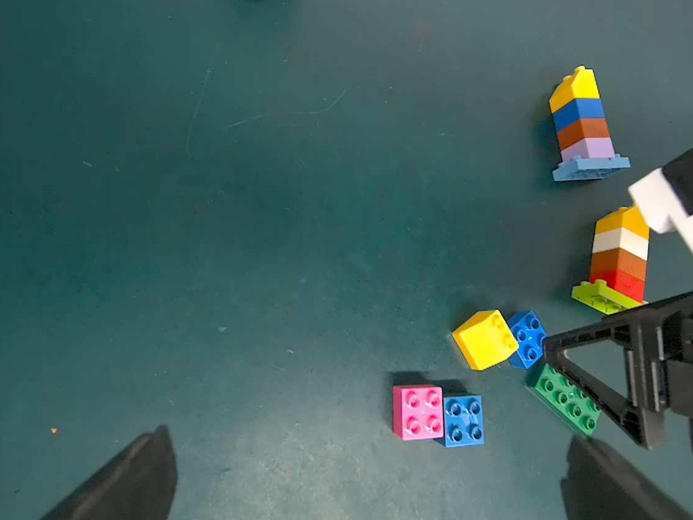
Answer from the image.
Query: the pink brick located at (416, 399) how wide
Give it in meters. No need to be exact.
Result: Approx. 0.04 m
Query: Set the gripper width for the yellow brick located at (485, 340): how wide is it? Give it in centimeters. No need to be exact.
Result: Approx. 4 cm
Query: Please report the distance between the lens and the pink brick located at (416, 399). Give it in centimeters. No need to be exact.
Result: Approx. 30 cm
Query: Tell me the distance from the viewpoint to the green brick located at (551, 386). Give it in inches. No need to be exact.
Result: Approx. 13 in
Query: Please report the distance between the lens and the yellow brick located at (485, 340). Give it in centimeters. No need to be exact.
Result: Approx. 31 cm
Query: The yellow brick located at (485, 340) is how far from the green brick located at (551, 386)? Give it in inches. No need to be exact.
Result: Approx. 3 in
